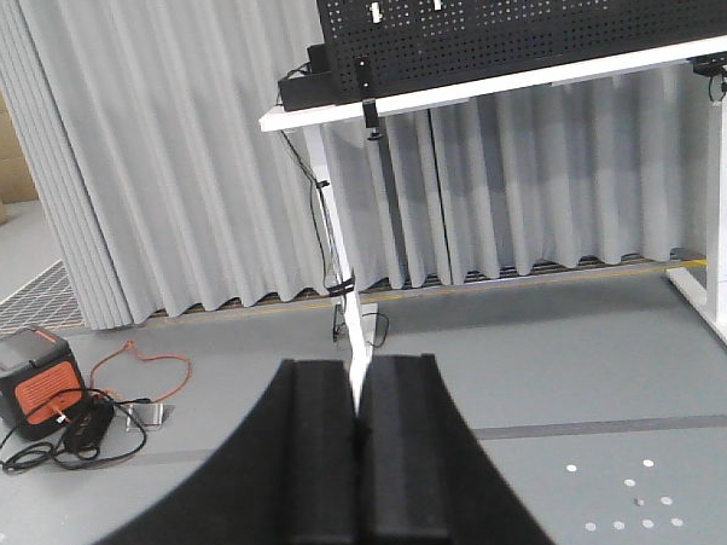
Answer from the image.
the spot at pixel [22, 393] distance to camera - 172.7 cm
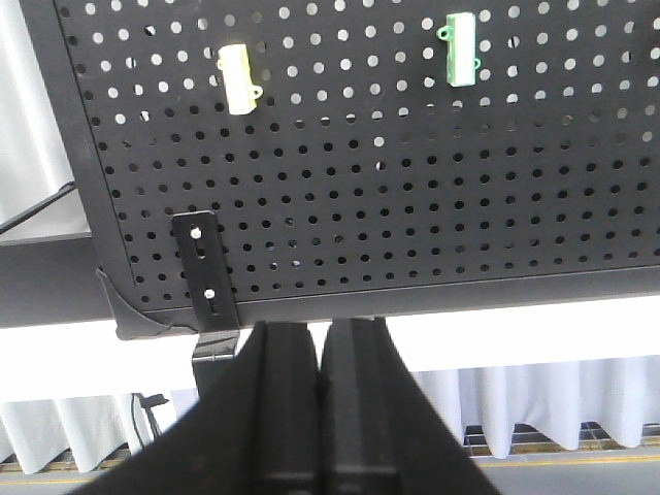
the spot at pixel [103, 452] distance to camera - 140.9 cm
